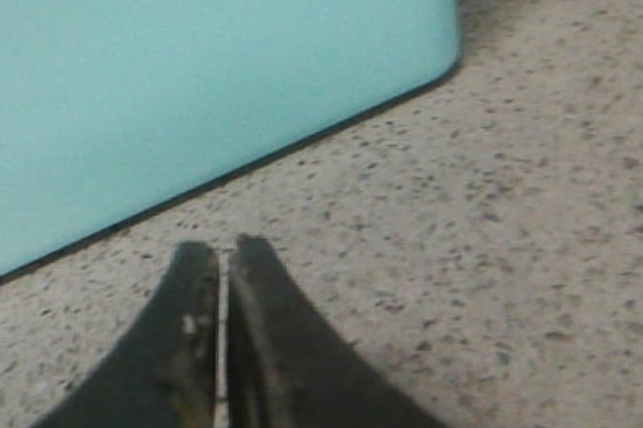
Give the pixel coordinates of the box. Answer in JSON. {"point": [53, 58]}
